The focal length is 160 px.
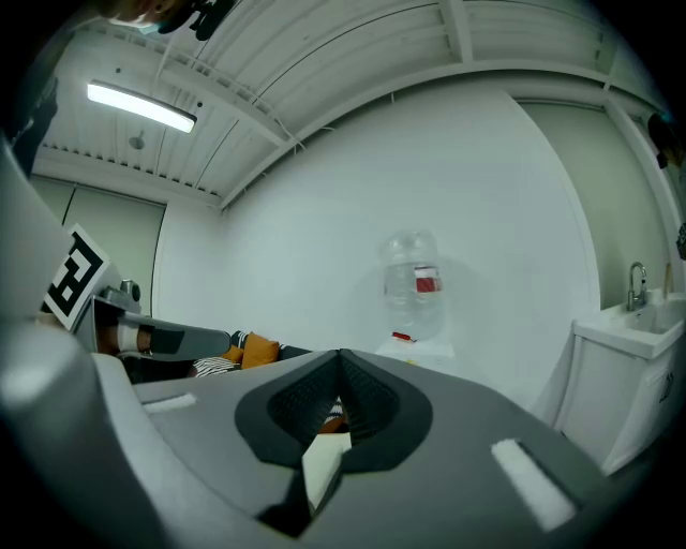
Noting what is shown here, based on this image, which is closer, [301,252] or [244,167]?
[301,252]

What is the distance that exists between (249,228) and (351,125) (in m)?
1.70

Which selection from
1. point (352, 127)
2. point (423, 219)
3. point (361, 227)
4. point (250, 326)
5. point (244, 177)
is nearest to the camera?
point (423, 219)

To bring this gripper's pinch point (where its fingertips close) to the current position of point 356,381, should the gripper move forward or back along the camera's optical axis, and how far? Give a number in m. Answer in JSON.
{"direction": "back", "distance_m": 0.020}

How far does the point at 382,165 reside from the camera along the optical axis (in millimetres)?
1028

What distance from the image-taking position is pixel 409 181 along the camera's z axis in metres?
0.91

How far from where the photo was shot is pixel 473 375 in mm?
607

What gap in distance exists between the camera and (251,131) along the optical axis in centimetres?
134.8

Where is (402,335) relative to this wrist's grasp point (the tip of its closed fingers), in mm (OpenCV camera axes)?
(251, 213, 509)

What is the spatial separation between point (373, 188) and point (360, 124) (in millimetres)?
768

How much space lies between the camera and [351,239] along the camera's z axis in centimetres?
110.2

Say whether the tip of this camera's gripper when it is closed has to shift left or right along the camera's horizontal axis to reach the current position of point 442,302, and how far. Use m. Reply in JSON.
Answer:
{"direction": "right", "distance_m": 0.421}

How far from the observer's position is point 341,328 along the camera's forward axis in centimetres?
105.7

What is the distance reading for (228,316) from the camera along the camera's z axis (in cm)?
197.9

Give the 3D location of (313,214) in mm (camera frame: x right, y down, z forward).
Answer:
(-252, -475, 1329)

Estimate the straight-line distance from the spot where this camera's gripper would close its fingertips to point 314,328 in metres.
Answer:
1.15

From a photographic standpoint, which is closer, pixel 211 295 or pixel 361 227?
pixel 361 227

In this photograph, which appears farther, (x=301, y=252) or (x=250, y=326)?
(x=250, y=326)

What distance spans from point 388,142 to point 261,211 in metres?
1.61

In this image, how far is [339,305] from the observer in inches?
42.82

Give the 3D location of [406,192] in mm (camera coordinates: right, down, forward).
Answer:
(400, -490, 919)

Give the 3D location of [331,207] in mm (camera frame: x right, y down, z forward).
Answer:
(-89, -499, 1229)

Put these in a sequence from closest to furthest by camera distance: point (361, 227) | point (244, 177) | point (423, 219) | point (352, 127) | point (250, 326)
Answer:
point (423, 219) < point (361, 227) < point (352, 127) < point (250, 326) < point (244, 177)

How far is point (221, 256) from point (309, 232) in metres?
2.08

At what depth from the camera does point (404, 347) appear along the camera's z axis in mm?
580

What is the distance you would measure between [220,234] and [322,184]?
7.507 ft

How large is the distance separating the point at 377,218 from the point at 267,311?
1.32 metres
